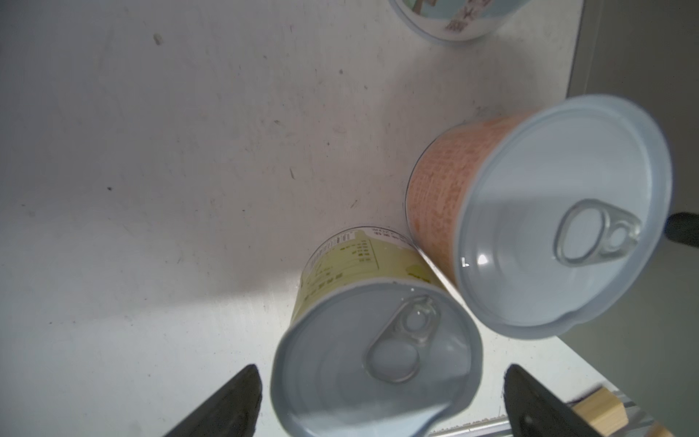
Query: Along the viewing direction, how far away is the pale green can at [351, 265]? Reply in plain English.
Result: The pale green can at [351, 265] lies at roughly 8 cm from the camera.
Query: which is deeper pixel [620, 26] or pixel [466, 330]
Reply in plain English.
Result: From the camera's viewpoint, the farther of pixel [620, 26] and pixel [466, 330] is pixel [620, 26].
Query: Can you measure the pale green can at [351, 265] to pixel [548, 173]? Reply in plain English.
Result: The segment joining the pale green can at [351, 265] and pixel [548, 173] has a length of 7 cm.
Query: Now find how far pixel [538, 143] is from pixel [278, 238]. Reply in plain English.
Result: distance from pixel [278, 238] to pixel [538, 143] is roughly 11 cm
